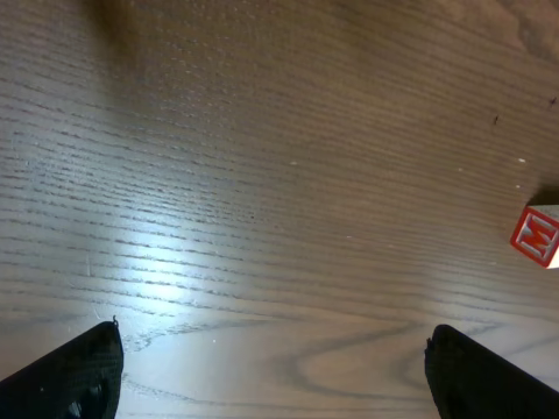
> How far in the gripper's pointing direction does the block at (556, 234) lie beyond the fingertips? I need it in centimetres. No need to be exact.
13 cm
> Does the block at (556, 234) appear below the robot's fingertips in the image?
no
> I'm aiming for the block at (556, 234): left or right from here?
right
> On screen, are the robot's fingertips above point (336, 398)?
yes
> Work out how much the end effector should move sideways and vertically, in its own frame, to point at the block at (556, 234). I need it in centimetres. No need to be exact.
17 cm right, 4 cm down
